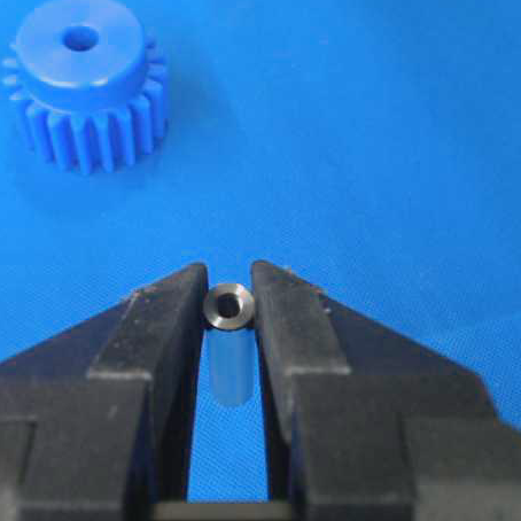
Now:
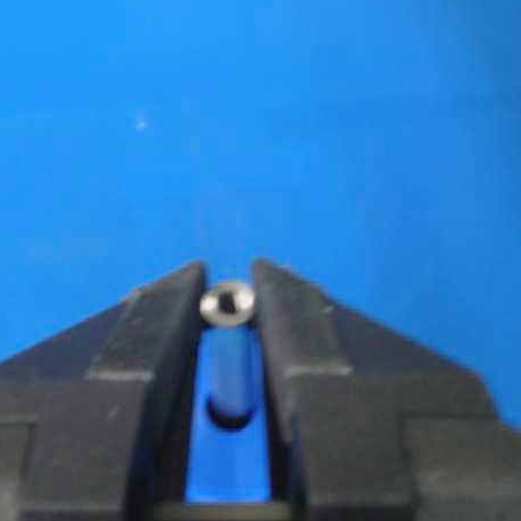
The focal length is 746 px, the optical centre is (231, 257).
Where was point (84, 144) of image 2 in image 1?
out of view
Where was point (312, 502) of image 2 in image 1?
on the gripper
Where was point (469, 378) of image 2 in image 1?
on the gripper
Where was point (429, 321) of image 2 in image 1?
[247, 34]
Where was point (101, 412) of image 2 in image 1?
on the gripper
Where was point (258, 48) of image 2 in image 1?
out of view
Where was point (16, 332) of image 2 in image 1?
out of view
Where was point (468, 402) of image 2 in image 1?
on the gripper
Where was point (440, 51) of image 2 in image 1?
out of view
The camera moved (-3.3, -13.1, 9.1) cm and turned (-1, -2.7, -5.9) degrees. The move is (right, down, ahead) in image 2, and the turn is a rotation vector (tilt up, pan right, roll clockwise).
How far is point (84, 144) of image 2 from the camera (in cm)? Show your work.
Same point in image 1: out of view, so can't triangulate
Depth ≈ 28.7 cm
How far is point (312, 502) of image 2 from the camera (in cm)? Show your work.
Same point in image 1: it moves with the camera, so can't triangulate
Depth ≈ 7.5 cm
